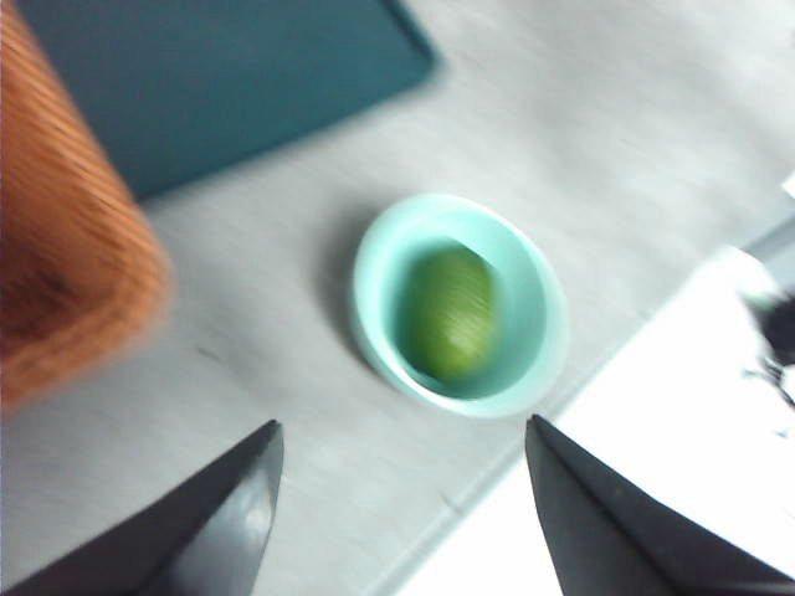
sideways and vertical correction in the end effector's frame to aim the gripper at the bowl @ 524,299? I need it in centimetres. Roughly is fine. Right: 7 centimetres and down: 5 centimetres.
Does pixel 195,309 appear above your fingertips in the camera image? Yes.
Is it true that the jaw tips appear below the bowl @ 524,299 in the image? Yes.
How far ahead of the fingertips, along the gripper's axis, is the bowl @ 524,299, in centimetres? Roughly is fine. 21 centimetres.
